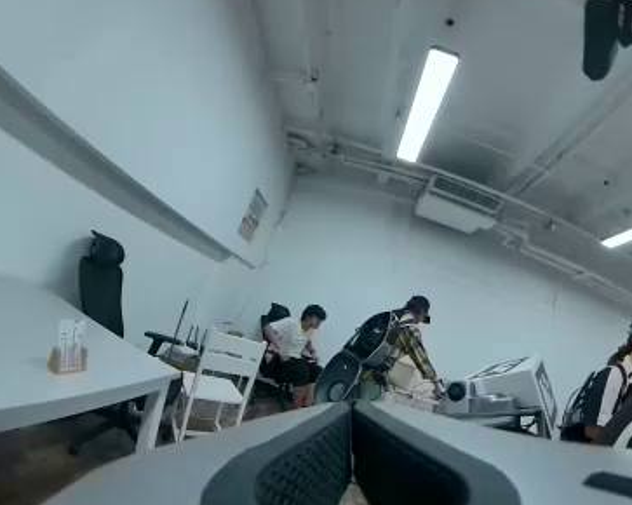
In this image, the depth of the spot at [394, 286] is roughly 10.1 ft.
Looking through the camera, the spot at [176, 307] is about 7.2 ft away.
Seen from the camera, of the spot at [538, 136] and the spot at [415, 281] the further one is the spot at [415, 281].
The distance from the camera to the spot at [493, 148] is 7.4 ft.
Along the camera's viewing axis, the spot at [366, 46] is 6.1 ft out.
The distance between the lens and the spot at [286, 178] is 11.1 ft.
